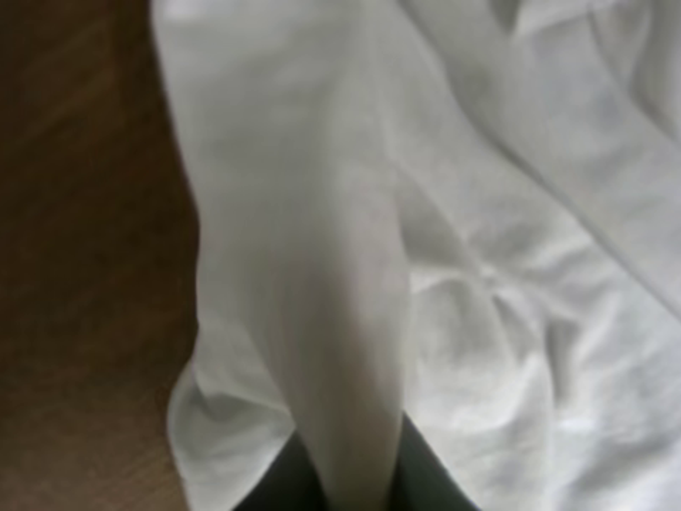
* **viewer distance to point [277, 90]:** 0.107 m
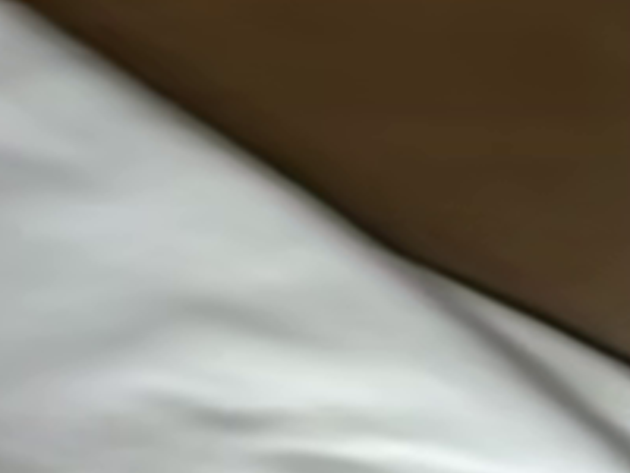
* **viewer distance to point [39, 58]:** 0.288 m
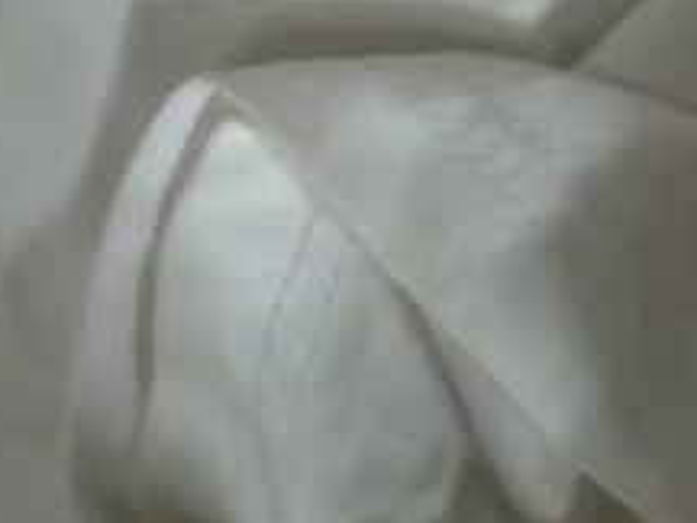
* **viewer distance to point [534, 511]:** 0.120 m
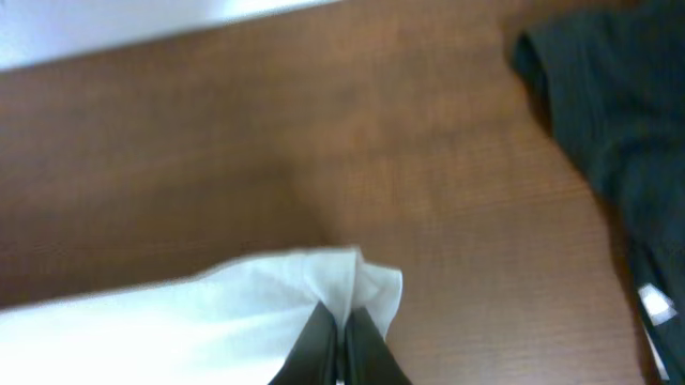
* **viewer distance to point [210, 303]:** 0.198 m
